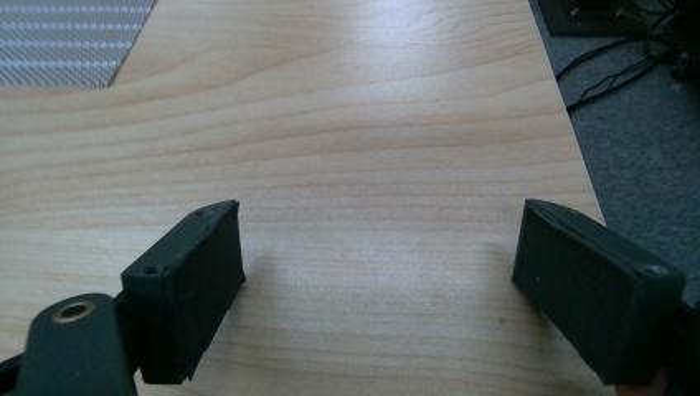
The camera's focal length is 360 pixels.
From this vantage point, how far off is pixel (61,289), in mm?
106 mm
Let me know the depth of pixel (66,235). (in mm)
115 mm
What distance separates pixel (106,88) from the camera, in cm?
14.7 cm
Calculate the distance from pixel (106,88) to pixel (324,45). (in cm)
9.2 cm
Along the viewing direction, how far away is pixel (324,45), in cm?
15.4 cm
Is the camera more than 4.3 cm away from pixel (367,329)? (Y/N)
Y
